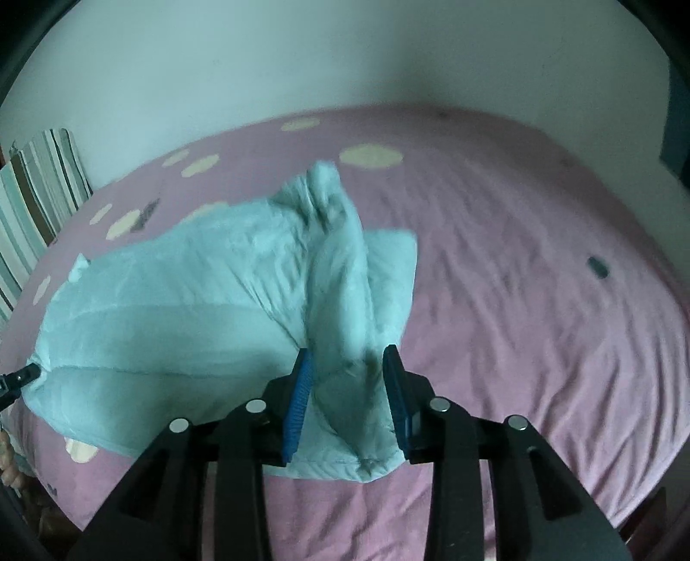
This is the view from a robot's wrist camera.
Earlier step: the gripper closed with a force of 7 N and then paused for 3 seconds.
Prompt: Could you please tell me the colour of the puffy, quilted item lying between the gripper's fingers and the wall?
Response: It is a light turquoise or mint colour.

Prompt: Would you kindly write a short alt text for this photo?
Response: A wrist-camera view of black gripper fingers in front of a puffy turquoise garment lying on a spotted, pinkish-purple cover.

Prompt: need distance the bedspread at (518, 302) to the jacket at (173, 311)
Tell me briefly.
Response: The Euclidean distance from the bedspread at (518, 302) to the jacket at (173, 311) measures 11in.

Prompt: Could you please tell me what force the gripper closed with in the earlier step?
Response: The gripper closed with a force of 7 N.

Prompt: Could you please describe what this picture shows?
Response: The picture shows a puffy, pale turquoise garment spread on a pinkish-purple cover with light and dark spots, with a black two-fingered gripper in the foreground, a striped fabric item at the left and a pale wall behind.

